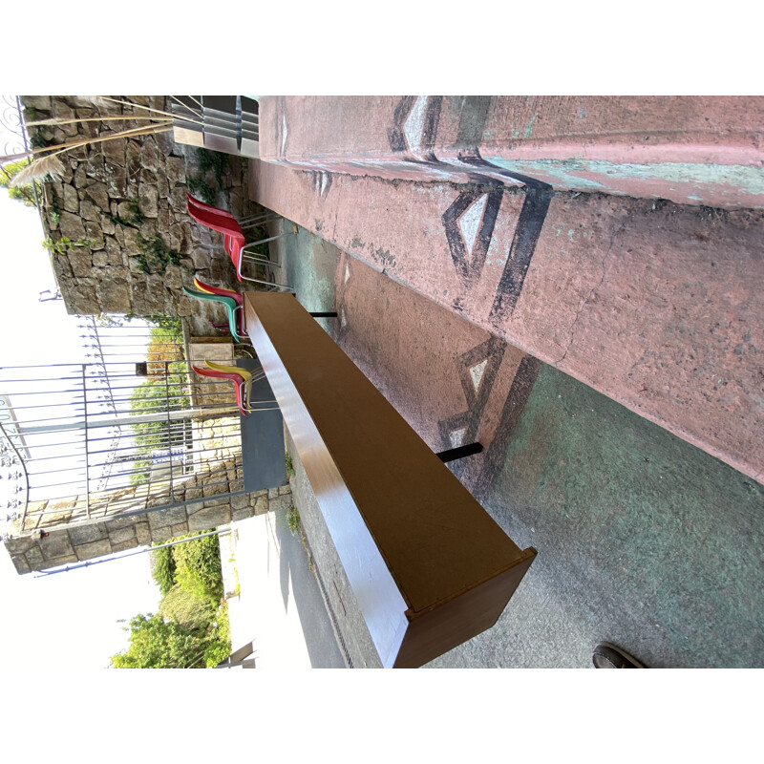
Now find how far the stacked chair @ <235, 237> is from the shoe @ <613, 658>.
110.3 inches
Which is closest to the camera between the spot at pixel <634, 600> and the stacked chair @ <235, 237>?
the spot at pixel <634, 600>
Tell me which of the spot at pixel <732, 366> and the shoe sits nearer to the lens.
the spot at pixel <732, 366>
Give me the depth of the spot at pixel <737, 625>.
43.6 inches
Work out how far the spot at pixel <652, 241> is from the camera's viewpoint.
35.5 inches
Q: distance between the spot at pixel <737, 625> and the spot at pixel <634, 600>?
8.3 inches
